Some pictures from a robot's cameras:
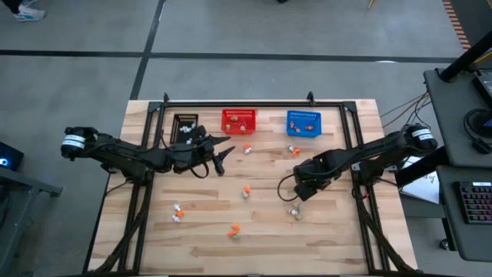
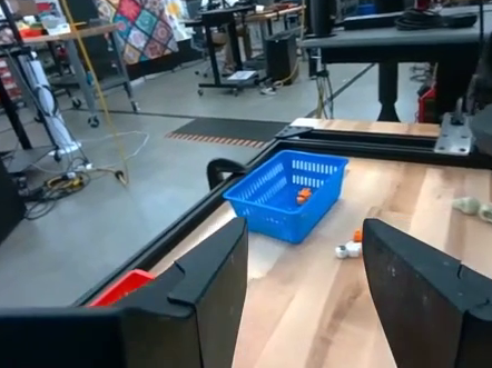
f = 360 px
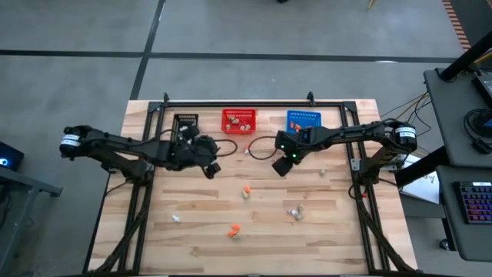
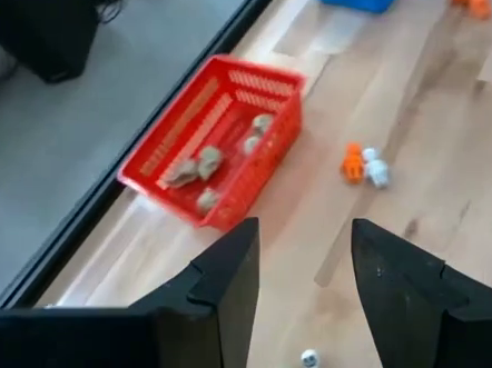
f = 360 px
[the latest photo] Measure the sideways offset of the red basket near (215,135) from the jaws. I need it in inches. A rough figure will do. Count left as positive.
+3
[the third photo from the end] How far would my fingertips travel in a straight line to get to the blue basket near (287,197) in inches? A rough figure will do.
18
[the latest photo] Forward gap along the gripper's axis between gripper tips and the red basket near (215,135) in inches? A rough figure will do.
11
